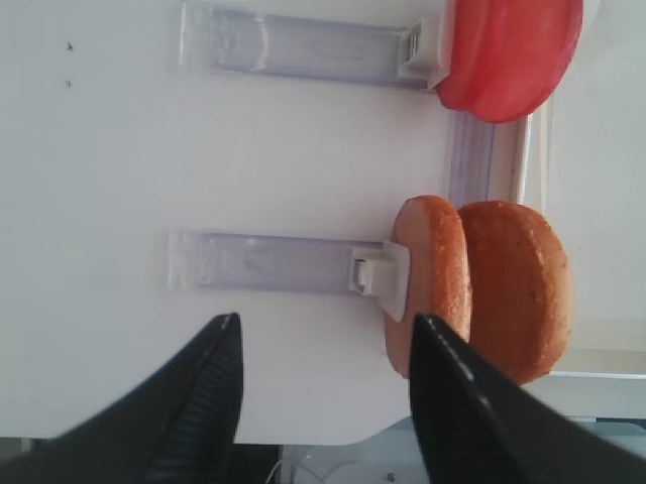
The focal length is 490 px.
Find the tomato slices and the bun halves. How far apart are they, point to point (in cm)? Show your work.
Tomato slices: pixel (510, 50), depth ≈ 23.4 cm
Bun halves: pixel (495, 293), depth ≈ 24.1 cm
Gap in the image plane ≈ 11.5 cm
Depth gap = 24.1 - 23.4 = 0.7 cm
Total distance = √(gap in the image plane² + depth gap²) = √(11.5² + 0.7²) = 11.5 cm
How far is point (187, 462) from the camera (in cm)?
7.7
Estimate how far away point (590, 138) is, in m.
0.32
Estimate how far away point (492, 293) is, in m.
0.24
